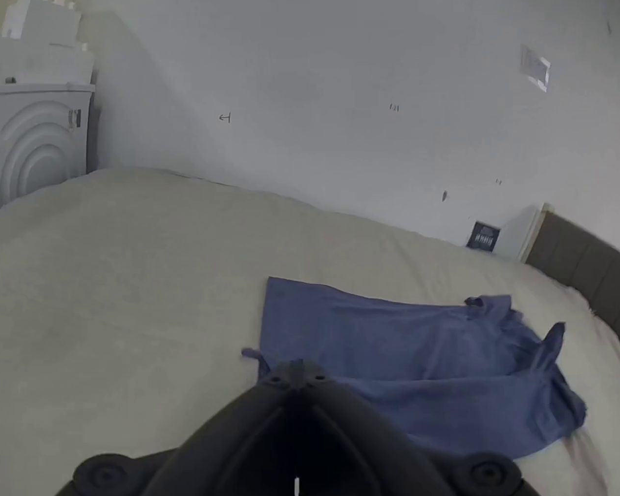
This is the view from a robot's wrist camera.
Operator: Is the surface at (x=169, y=282) out past 7in from the camera?
Robot: yes
Operator: Is the surface at (x=517, y=180) out past 70in from the camera?
Robot: no
Operator: Is the surface at (x=279, y=427) out past 2in from the camera?
Robot: yes
Operator: Is the surface at (x=83, y=132) out past 14in from the camera?
Robot: yes
Operator: Is the surface at (x=415, y=243) out past 58in from the camera?
Robot: no
Operator: Is the surface at (x=306, y=212) out past 70in from the camera?
Robot: no
Operator: how far away is the surface at (x=80, y=404) from the camera in this shot
Robot: 7.3in
Operator: Can you estimate how far the surface at (x=169, y=282) is from the surface at (x=80, y=404)?
Robot: 9.6in
